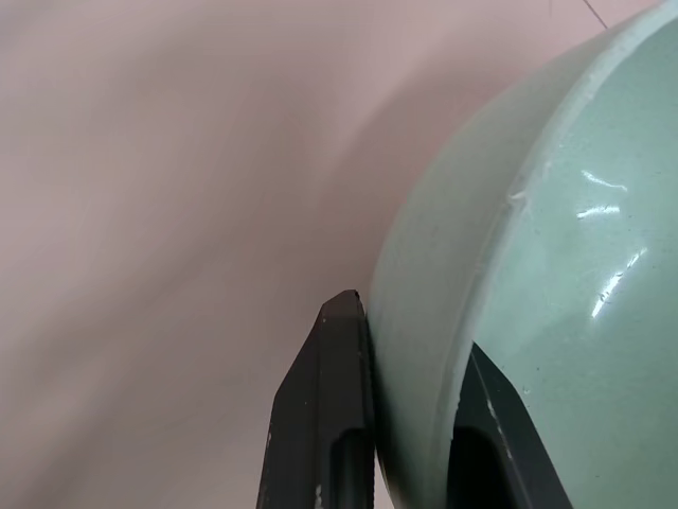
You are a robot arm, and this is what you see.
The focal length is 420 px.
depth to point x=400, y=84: 137 millimetres.
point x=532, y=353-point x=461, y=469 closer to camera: Point x=461, y=469.
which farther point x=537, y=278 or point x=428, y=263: Point x=537, y=278.
